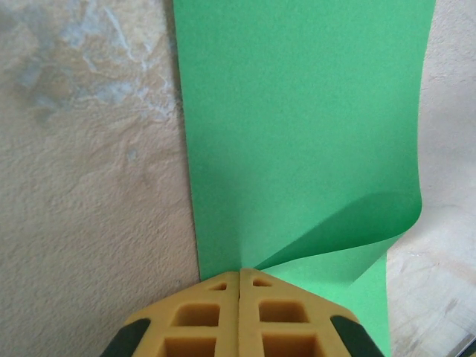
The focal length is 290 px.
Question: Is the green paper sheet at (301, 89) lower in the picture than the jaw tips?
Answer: no

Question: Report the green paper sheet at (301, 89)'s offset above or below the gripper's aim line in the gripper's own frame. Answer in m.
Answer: up by 0.058 metres

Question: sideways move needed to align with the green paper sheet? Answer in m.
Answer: right by 0.018 metres

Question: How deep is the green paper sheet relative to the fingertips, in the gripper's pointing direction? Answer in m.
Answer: ~0.016 metres

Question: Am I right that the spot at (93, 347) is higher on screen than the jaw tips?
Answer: no

